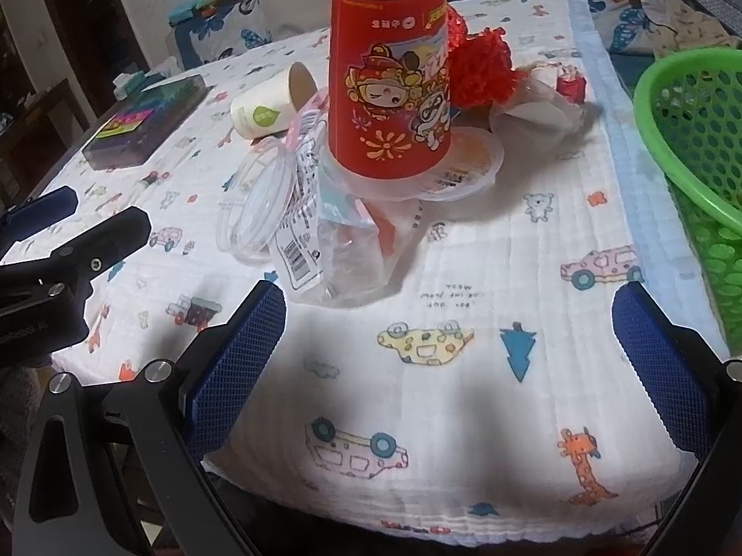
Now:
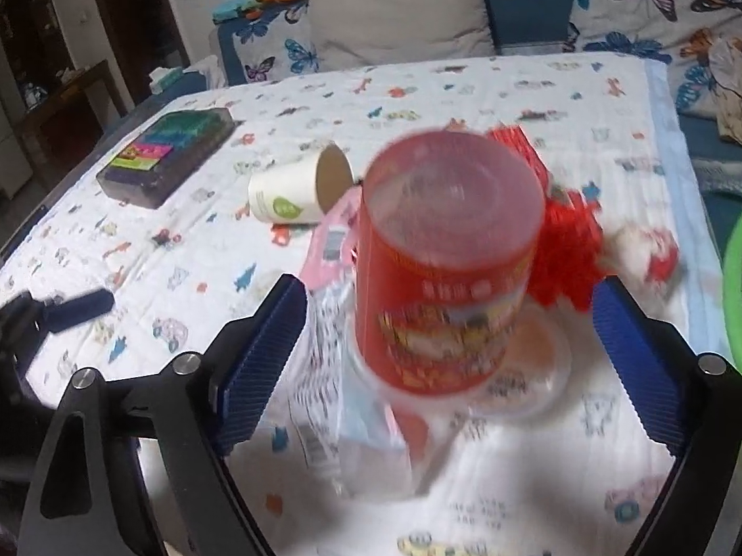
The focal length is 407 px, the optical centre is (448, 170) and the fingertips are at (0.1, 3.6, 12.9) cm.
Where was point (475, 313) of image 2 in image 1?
[409, 49]
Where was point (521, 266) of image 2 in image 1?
[437, 16]
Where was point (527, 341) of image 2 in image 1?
[466, 148]
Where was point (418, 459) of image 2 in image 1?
[388, 253]
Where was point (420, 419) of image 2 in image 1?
[388, 222]
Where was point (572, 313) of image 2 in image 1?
[498, 110]
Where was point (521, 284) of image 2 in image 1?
[439, 33]
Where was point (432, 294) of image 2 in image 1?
[378, 27]
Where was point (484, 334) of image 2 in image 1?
[419, 78]
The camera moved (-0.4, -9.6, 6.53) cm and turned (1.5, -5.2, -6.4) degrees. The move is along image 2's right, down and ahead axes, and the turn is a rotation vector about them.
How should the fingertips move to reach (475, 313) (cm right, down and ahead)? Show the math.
In image 1: (409, 49)
Lens distortion: small
Without the rotation = (409, 49) rotated by (-1.5, 5.2, 6.4) degrees = (459, 59)
Disparity in y = 59 - 313 = -254 px
Pixels from centre = 59 - 170 = -111 px
Depth = (focal length × move down - pixels from centre × move ahead) / disparity = (407 × (-9.6) - (-111) × 6.53) / (-254) = (-3907.2 - (-724.83)) / (-254) = -3182.37 / (-254) = 12.5 cm
Right of the camera ≈ 0.9 cm
Down from the camera ≈ 4.6 cm
From the fingertips = (right, down, depth) - fingertips = (0.9, 4.6, 12.5) - (0.1, 3.6, 12.9) = (0.8, 1.0, -0.4) cm
Is that point where the fingertips would close? yes
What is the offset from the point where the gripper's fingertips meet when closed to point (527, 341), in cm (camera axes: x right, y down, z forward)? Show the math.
In image 1: (466, 148)
Lens distortion: too large to triangulate
Estimated depth ≈ 19.7 cm
Right of the camera ≈ 4.1 cm
Down from the camera ≈ 9.0 cm
From the fingertips = (right, down, depth) - fingertips = (4.1, 9.0, 19.7) - (0.1, 3.6, 12.9) = (4.0, 5.4, 6.8) cm
Is that point where the fingertips would close? no
